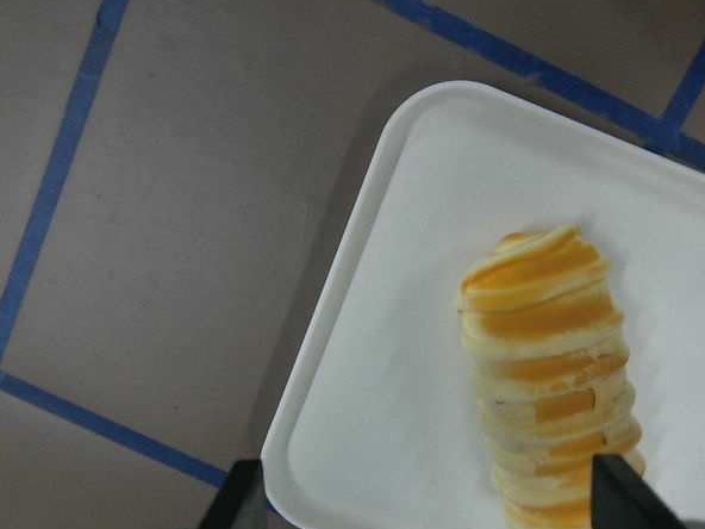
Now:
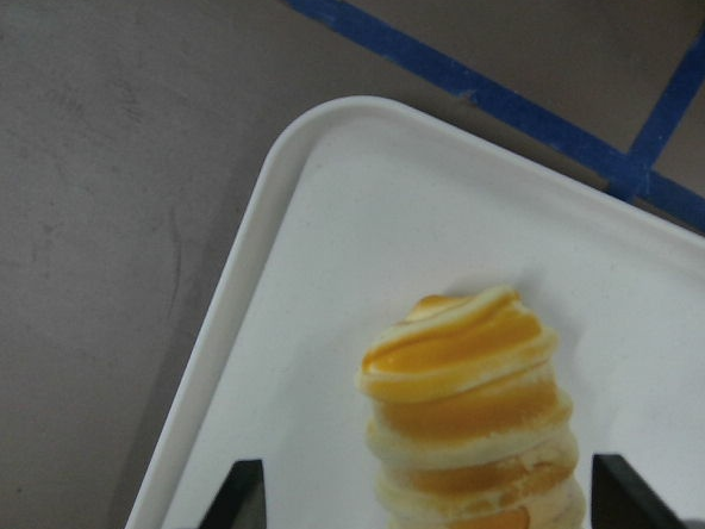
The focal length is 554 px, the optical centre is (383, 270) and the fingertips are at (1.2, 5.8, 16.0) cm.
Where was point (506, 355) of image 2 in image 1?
[576, 273]
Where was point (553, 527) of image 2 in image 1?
[612, 404]
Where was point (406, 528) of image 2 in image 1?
[500, 411]
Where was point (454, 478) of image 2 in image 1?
[538, 366]
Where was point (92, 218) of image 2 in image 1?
[237, 184]
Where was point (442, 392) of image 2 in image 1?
[530, 301]
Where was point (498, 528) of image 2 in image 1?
[572, 404]
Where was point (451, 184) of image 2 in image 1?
[524, 147]
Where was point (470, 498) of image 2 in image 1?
[552, 381]
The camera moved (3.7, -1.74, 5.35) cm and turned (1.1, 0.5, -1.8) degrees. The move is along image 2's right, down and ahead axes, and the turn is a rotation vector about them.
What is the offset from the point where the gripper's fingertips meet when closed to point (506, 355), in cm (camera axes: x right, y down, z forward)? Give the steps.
Same point in image 1: (576, 273)
Lens distortion: small
Without the rotation = (576, 273) rotated by (-1.1, -0.5, 1.8) degrees = (570, 290)
Shift in y = 290 - 355 = -65 px
Pixels from centre = 290 - 270 = 20 px
Depth = (focal length * move down - pixels from centre * move ahead) / shift = (554 * (-1.74) - 20 * 5.35) / (-65) = (-963.96 - 107) / (-65) = -1070.96 / (-65) = 16.5 cm
Right of the camera = (x - centre x) * depth / focal length = (506 - 383) * 16.5 / 554 = 3.7 cm
Down from the camera = (y - centre y) * depth / focal length = (355 - 270) * 16.5 / 554 = 2.5 cm
Offset = (right, down, depth) - fingertips = (3.7, 2.5, 16.5) - (1.2, 5.8, 16.0) = (2.5, -3.3, 0.5) cm
Between the fingers? no
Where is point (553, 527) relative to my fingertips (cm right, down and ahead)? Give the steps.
Same point in image 1: (612, 404)
Lens distortion: small
Without the rotation = (612, 404) rotated by (-1.1, -0.5, 1.8) degrees = (603, 422)
Shift in y = 422 - 527 = -105 px
Pixels from centre = 422 - 270 = 152 px
Depth = (focal length * move down - pixels from centre * move ahead) / shift = (554 * (-1.74) - 152 * 5.35) / (-105) = (-963.96 - 813.2) / (-105) = -1777.16 / (-105) = 16.9 cm
Right of the camera = (x - centre x) * depth / focal length = (553 - 383) * 16.9 / 554 = 5.2 cm
Down from the camera = (y - centre y) * depth / focal length = (527 - 270) * 16.9 / 554 = 7.8 cm
Offset = (right, down, depth) - fingertips = (5.2, 7.8, 16.9) - (1.2, 5.8, 16.0) = (4.0, 2.0, 0.9) cm
Between the fingers? no
